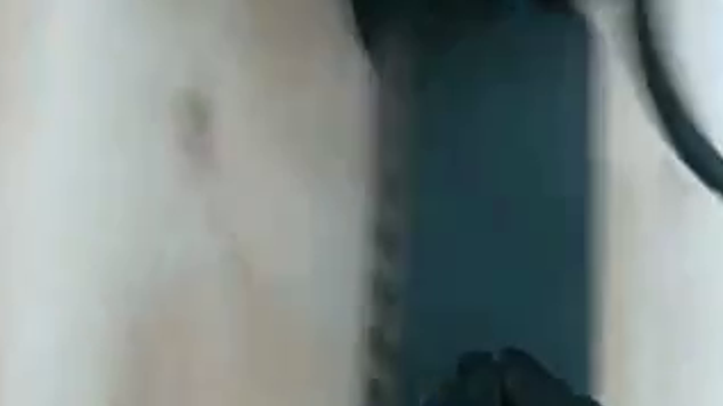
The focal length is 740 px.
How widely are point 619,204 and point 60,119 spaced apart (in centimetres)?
16.8

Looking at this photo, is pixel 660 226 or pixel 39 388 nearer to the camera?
pixel 39 388

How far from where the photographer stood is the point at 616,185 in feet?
0.77

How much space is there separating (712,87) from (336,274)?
0.479 feet

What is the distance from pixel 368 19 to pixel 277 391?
110 mm

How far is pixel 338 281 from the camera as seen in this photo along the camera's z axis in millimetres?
213

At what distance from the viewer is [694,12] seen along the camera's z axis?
25.1cm

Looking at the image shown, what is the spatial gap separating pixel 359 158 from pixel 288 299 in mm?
46

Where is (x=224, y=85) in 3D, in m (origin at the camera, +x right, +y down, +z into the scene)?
(-0.038, -0.033, 0.217)

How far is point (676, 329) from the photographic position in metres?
0.23

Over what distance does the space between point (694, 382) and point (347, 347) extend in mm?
114

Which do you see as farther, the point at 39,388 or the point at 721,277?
the point at 721,277

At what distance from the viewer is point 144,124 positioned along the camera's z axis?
212 mm

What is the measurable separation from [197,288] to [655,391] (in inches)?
5.68

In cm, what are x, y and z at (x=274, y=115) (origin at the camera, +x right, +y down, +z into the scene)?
(-2.4, -2.5, 21.8)

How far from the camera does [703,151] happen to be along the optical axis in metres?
0.24

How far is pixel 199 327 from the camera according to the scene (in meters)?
0.20

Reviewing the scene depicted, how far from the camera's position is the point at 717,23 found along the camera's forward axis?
253 millimetres

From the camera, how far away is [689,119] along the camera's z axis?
0.24m

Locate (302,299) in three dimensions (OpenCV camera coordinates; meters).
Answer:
(-0.016, 0.028, 0.210)
